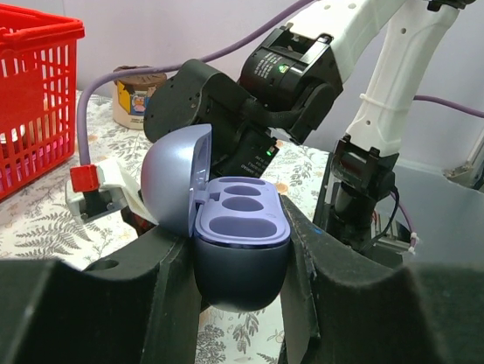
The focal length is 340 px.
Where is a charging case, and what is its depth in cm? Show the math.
Position in the image: (232, 218)
Opposite edges: (170, 133), (274, 299)
Size in the image = √((274 - 170)² + (299 - 133)²) = 196 px
True size ≈ 5.7 cm
Depth = focal length · true size / size in the image = 340 · 5.7 / 196 = 9.9 cm
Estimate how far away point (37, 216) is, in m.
0.493
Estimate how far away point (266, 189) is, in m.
0.128
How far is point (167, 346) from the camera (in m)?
0.075
